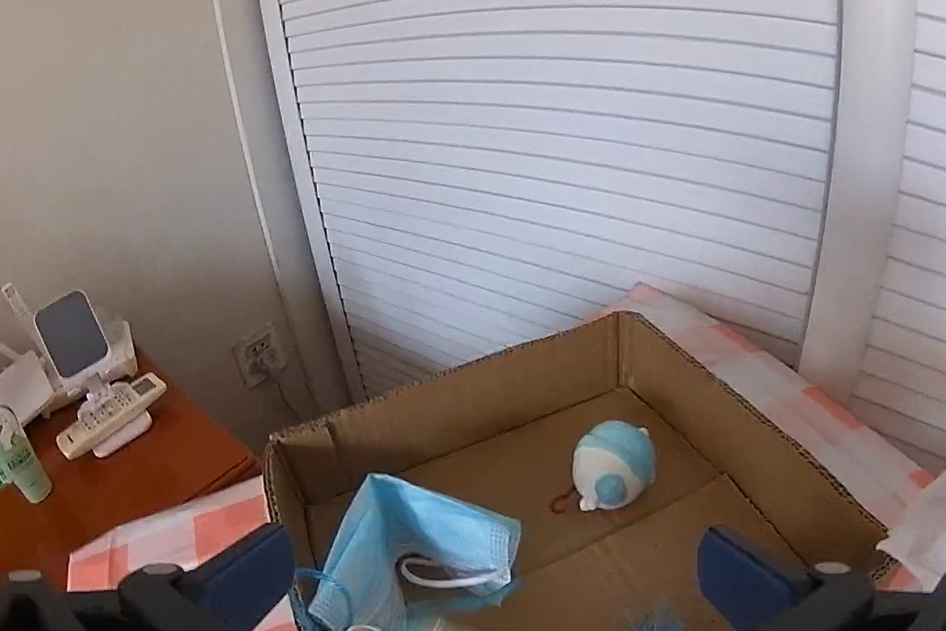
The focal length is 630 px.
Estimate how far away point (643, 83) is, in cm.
47.3
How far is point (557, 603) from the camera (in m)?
0.310
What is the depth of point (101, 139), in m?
0.666
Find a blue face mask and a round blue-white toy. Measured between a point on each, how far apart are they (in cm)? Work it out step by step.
Blue face mask: pixel (394, 521), depth: about 32.3 cm
Round blue-white toy: pixel (612, 460), depth: about 33.4 cm
Gap across the image: about 12.1 cm
Depth gap = 33.4 - 32.3 = 1.1 cm
Distance = sqrt(gap across the image^2 + depth gap^2) = sqrt(12.1^2 + 1.1^2) = 12.1 cm
